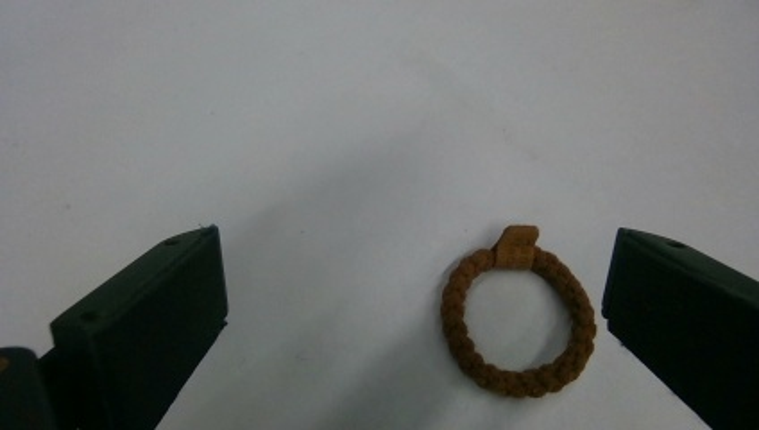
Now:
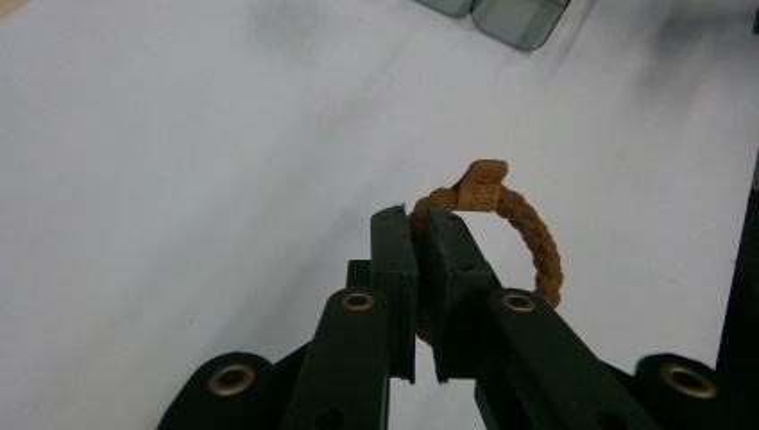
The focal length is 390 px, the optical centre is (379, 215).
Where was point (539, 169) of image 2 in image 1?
[668, 74]
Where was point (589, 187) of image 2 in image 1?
[734, 107]
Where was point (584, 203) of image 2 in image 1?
[724, 122]
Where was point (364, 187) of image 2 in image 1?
[448, 41]
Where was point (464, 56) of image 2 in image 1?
out of view
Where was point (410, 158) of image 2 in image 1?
[509, 28]
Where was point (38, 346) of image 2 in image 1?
[42, 96]
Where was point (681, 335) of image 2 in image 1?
out of view
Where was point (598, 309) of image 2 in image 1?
[728, 240]
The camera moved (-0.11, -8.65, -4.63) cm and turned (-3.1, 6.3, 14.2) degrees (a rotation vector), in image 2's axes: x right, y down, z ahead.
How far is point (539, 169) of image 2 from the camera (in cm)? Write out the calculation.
Match in image 1: (668, 74)
Lens distortion: small
Corrected for the turn = (668, 74) rotated by (3.1, -6.3, -14.2) degrees = (570, 1)
Shift in y = 1 − 169 = -168 px
Pixels from centre = 1 − 215 = -214 px
Depth = (focal length × move down − pixels from centre × move ahead) / shift = (390 × (-8.65) − (-214) × (-4.63)) / (-168) = (-3373.5 − 990.82) / (-168) = -4364.32 / (-168) = 26.0 cm
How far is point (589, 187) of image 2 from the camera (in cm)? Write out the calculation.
Match in image 1: (734, 107)
Lens distortion: small
Corrected for the turn = (734, 107) rotated by (3.1, -6.3, -14.2) degrees = (633, 20)
Shift in y = 20 − 187 = -167 px
Pixels from centre = 20 − 215 = -195 px
Depth = (focal length × move down − pixels from centre × move ahead) / shift = (390 × (-8.65) − (-195) × (-4.63)) / (-167) = (-3373.5 − 902.85) / (-167) = -4276.35 / (-167) = 25.6 cm
